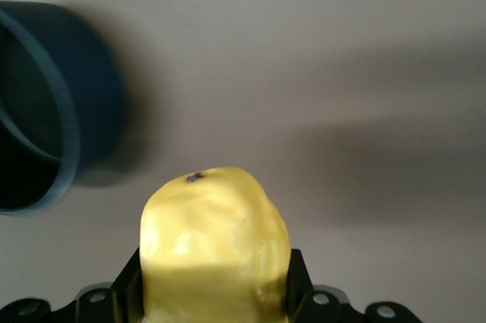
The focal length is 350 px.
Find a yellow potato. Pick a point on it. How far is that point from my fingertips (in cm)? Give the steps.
Where the fingertips would meet: pixel (221, 266), depth ~ 16.4 cm
Yellow potato: pixel (215, 240), depth ~ 12.9 cm
Forward = object depth - fingertip depth = 12.9 - 16.4 = -3.5 cm
Right of the fingertips ~ 0.0 cm
Down from the fingertips ~ -2.2 cm
Distance = sqrt(forward**2 + right**2 + down**2) = sqrt((-3.5)**2 + 0.0**2 + (-2.2)**2) = 4.1 cm
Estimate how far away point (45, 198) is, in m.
0.250
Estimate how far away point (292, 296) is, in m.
0.126
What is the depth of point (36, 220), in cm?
39.7
